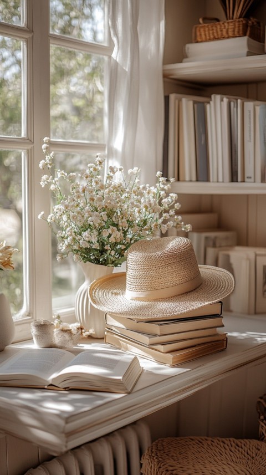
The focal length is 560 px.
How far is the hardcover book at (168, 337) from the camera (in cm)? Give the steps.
Edges: (106, 329), (217, 333)
Real size ≈ 32.3 cm
Size in pixels = √((217 - 106)² + (333 - 329)²) = 111 px
Depth = focal length · real size / size in pixels = 560 · 32.3 / 111 = 163.0 cm
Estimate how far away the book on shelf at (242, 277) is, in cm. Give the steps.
Edges: (237, 247), (237, 313)
Real size ≈ 26.0 cm
Size in pixels = 313 - 247 = 66 px
Depth = focal length · real size / size in pixels = 560 · 26.0 / 66 = 220.6 cm
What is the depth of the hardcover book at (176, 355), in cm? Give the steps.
Edges: (105, 342), (227, 346)
Real size ≈ 36.0 cm
Size in pixels = √((227 - 105)² + (346 - 342)²) = 122 px
Depth = focal length · real size / size in pixels = 560 · 36.0 / 122 = 165.2 cm
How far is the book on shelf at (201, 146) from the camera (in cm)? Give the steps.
Edges: (200, 102), (203, 181)
Real size ≈ 31.2 cm
Size in pixels = √((203 - 200)² + (181 - 102)²) = 79 px
Depth = focal length · real size / size in pixels = 560 · 31.2 / 79 = 221.2 cm
